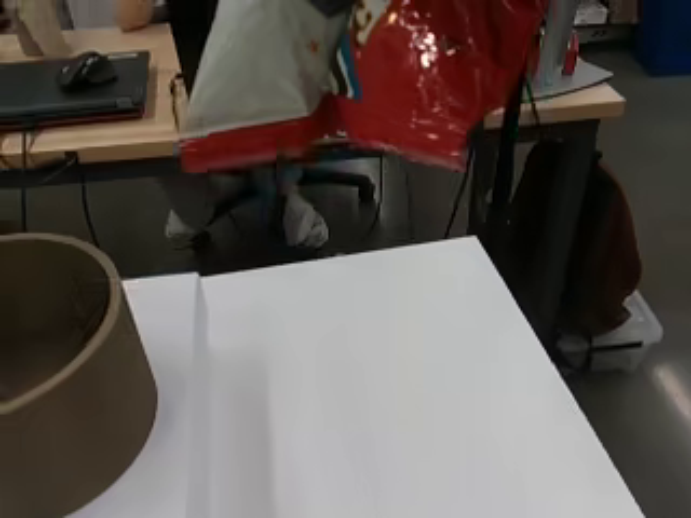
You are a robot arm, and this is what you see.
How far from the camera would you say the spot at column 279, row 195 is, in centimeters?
Around 186.6 centimeters.
